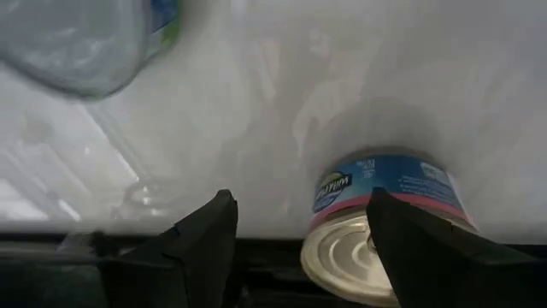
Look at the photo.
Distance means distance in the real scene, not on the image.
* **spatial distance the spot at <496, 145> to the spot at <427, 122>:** 37 millimetres.
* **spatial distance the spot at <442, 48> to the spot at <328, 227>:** 96 millimetres.
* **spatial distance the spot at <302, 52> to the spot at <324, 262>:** 116 millimetres.
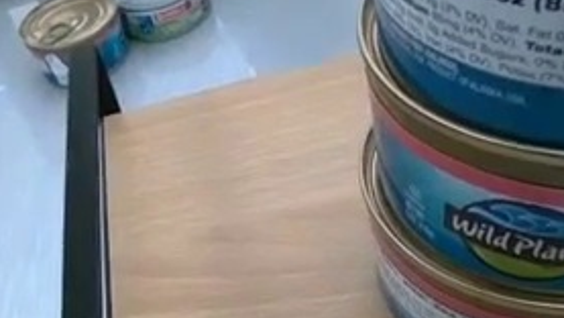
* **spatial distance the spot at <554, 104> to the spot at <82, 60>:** 187 millimetres.
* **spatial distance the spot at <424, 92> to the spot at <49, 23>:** 500 millimetres.
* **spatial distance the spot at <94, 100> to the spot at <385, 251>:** 123 millimetres.
